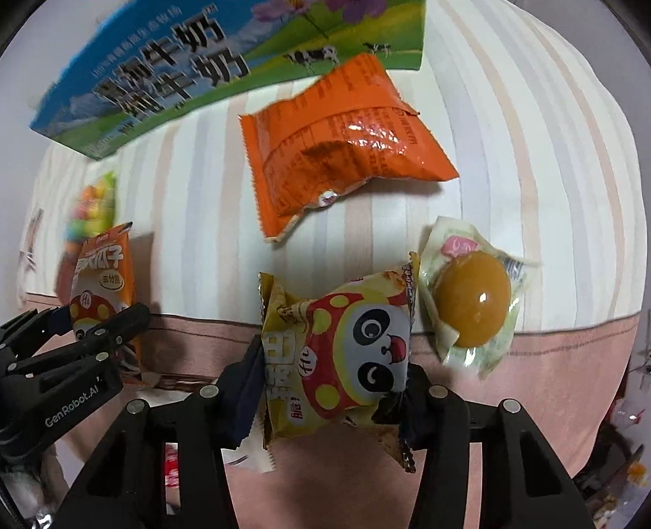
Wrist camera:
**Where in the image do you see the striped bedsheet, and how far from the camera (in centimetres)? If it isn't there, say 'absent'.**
[514, 157], 14 centimetres

